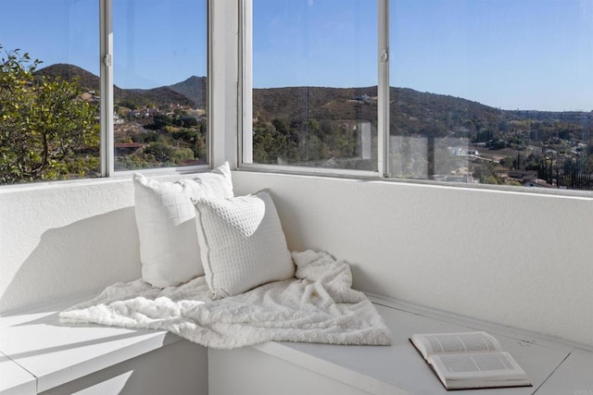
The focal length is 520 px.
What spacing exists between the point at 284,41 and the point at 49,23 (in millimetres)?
1108

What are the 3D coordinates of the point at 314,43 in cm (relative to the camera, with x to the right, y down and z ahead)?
(9, -76, 256)

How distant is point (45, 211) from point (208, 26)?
54.0 inches

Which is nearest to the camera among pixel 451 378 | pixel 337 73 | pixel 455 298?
pixel 451 378

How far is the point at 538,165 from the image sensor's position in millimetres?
1938

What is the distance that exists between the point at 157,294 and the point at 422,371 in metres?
1.15

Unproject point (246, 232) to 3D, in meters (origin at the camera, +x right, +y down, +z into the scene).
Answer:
(-0.22, 0.15, 2.27)

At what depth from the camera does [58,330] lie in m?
1.86

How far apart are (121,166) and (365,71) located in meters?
1.23

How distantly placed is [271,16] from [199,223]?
123 cm

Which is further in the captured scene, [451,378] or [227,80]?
[227,80]

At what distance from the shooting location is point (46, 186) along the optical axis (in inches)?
85.1

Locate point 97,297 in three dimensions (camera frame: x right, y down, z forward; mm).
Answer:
(-815, 410, 2131)

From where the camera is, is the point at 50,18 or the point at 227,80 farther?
the point at 227,80

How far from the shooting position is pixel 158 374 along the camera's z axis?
186 cm

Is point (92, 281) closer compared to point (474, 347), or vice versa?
point (474, 347)

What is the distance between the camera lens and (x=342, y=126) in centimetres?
249

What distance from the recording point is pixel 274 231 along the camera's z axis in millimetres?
2385

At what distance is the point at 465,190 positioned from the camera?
202 cm

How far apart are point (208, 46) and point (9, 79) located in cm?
112

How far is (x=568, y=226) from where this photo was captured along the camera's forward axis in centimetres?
179

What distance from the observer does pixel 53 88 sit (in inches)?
86.0

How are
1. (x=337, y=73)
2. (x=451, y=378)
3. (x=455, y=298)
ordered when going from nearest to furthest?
(x=451, y=378), (x=455, y=298), (x=337, y=73)
